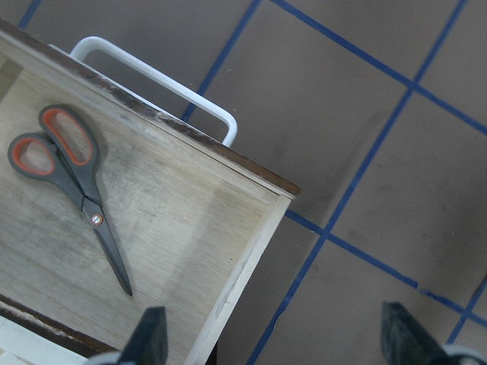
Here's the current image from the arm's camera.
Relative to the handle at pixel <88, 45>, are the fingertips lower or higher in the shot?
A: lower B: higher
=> A
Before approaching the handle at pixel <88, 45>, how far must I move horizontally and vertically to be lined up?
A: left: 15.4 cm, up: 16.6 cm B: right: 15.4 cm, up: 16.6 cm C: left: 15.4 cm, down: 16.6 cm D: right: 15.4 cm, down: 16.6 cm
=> A
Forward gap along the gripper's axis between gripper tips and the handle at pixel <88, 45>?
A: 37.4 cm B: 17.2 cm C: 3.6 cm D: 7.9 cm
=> B
